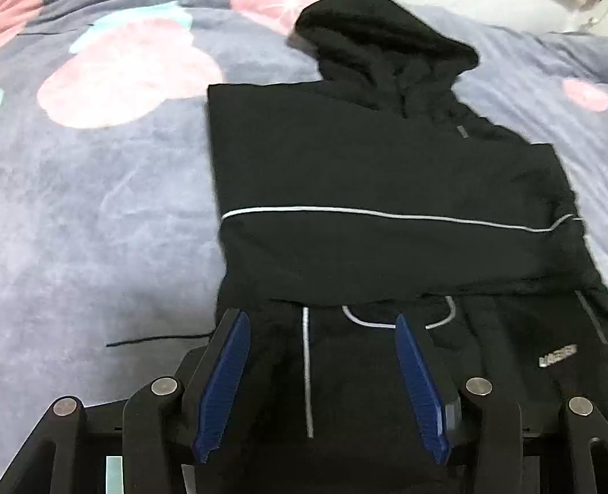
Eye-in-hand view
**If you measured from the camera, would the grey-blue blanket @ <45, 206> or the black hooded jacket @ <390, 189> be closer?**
the grey-blue blanket

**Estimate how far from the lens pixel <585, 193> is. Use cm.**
around 47.2 cm

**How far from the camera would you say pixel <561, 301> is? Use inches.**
around 13.1 in

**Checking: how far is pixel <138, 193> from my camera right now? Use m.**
around 0.289 m

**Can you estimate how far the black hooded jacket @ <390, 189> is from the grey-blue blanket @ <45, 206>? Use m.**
around 0.335 m

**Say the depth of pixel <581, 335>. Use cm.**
around 31.2 cm

